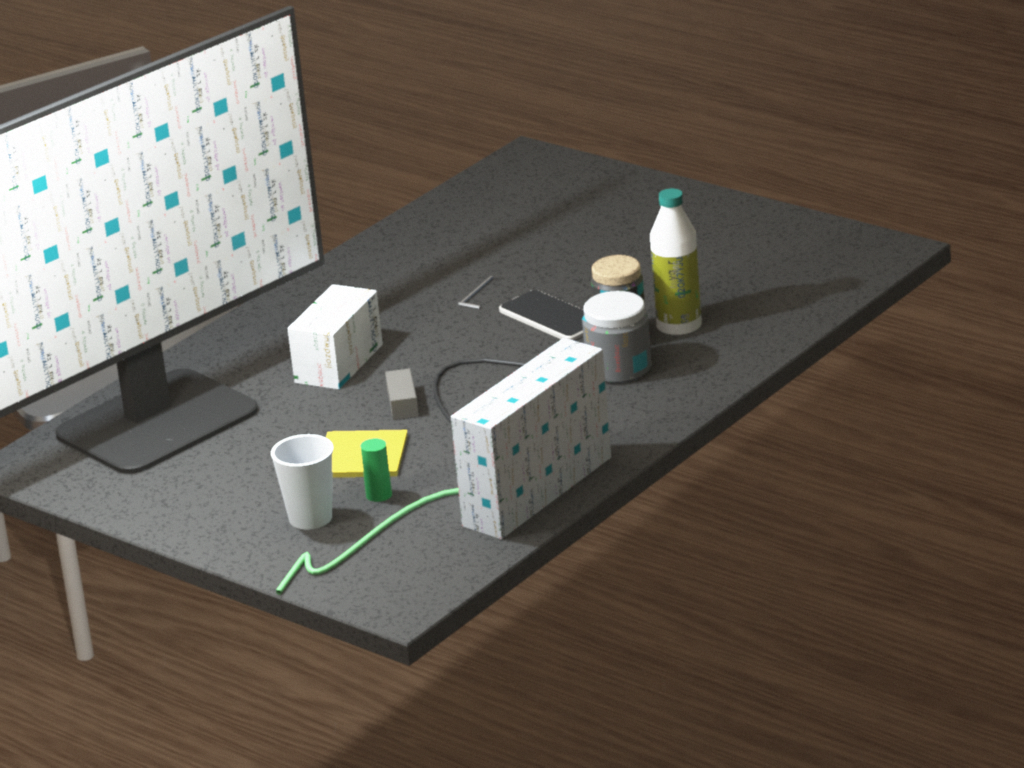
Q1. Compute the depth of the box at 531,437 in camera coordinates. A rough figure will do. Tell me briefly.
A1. Roughly 4.0 metres from the viewpoint.

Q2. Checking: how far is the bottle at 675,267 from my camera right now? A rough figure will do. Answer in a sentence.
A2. That's 4.3 metres.

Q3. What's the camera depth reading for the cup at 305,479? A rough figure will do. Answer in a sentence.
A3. The cup at 305,479 sits about 4.0 metres away.

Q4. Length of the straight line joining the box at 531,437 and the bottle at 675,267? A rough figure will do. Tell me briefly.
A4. Close to 0.5 metres.

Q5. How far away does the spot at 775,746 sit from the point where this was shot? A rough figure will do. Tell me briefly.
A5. Around 5.2 metres.

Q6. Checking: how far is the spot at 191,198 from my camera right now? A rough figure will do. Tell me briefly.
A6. Approximately 4.2 metres.

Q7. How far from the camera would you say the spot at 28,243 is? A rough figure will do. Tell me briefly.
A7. Estimated at 4.1 metres.

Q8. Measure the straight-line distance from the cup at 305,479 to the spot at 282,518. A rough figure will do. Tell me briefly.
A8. Looks like 0.1 metres.

